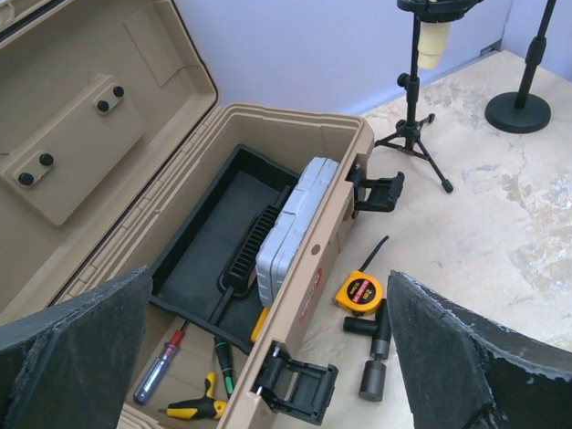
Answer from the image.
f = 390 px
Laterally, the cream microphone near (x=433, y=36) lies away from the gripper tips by 0.171m to the right.
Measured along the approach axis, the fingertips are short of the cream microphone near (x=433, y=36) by 0.363m.
